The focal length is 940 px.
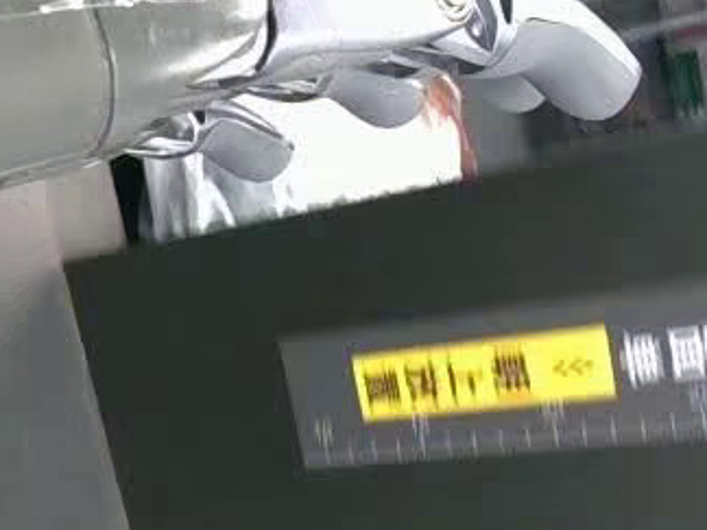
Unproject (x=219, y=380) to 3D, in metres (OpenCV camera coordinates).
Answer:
(-0.048, 0.042, 0.338)

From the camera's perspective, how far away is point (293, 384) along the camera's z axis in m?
0.33

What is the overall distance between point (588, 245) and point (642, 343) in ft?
0.11

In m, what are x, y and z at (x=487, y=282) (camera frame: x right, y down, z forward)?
(0.042, 0.006, 0.292)

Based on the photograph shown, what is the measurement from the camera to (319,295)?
317 millimetres

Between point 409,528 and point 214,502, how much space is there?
7.7 centimetres

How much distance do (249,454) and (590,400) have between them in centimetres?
12.5

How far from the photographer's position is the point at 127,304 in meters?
0.35

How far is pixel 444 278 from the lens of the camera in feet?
0.98

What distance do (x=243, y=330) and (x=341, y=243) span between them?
0.05 meters

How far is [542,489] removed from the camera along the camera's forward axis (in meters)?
0.29

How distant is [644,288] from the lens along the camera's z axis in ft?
0.89

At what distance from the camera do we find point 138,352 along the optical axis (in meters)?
0.35

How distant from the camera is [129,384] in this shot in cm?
35.6

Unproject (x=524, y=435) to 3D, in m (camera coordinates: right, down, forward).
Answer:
(0.054, 0.054, 0.292)

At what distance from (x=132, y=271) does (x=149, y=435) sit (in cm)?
6.2

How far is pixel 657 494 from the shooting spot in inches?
10.89
